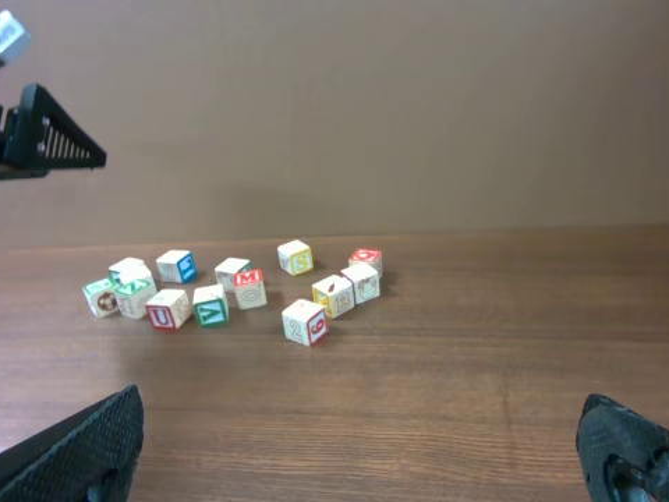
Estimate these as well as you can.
> Please give distance of the spot at [475, 264] from the spot at [46, 84]. (in centimeters)
~60.4 cm
> which one closer to camera, the spot at [222, 110] or the spot at [9, 428]?
The spot at [9, 428]
> distance from the spot at [222, 110] to the spot at [9, 428]? (in centimeters)
~41.0 cm
> For this image, is the camera closer to the spot at [475, 264] or not, when compared with the spot at [46, 84]?
Yep
